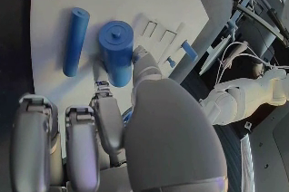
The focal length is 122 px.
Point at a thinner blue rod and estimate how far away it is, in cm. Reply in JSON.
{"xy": [74, 40], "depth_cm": 8.2}
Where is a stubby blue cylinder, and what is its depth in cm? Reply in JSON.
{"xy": [116, 49], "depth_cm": 10.3}
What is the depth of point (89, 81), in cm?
15.3
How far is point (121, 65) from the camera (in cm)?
11.9
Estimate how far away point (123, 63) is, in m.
0.118
